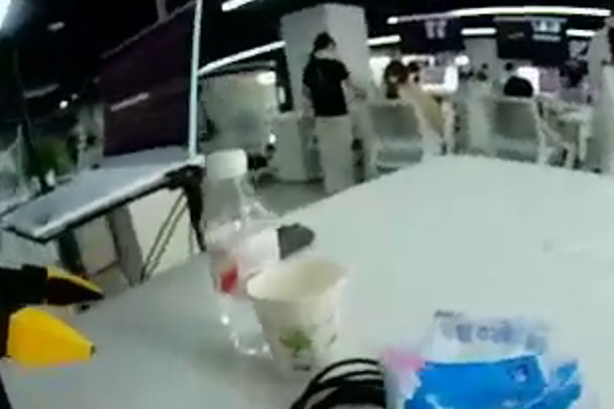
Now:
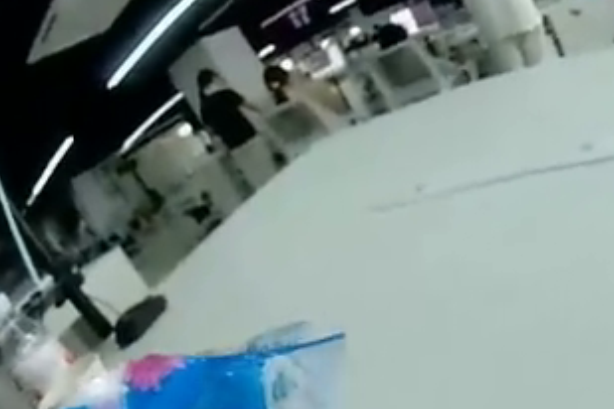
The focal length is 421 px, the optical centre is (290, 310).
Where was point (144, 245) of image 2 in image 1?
hidden
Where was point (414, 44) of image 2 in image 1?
[533, 104]
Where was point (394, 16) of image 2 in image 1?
[522, 70]
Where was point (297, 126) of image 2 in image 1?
[391, 123]
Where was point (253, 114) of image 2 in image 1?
[352, 94]
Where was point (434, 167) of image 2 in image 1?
[592, 238]
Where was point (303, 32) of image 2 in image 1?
[431, 44]
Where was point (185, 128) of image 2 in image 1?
[268, 76]
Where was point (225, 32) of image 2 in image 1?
[349, 7]
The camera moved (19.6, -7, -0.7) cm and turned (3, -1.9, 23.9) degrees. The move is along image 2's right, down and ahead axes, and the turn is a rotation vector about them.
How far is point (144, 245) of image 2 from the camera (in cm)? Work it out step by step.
Same point in image 1: hidden, so can't triangulate
Depth ≈ 525.0 cm
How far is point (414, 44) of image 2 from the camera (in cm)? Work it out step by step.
Same point in image 1: (533, 104)
Lens distortion: too large to triangulate
Depth ≈ 206.5 cm
